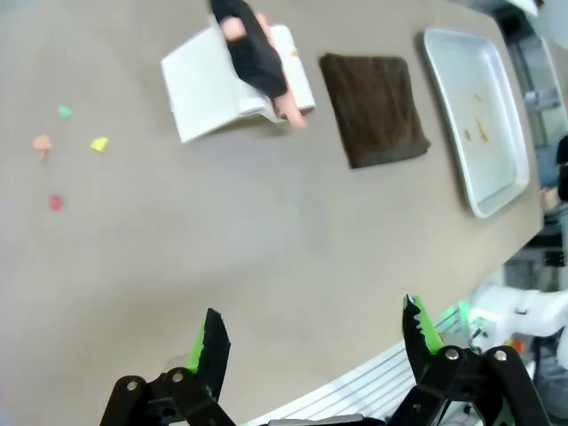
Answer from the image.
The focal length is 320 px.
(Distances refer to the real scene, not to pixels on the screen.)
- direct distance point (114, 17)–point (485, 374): 451 mm.
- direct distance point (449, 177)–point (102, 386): 609 mm.
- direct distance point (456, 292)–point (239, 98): 506 mm.
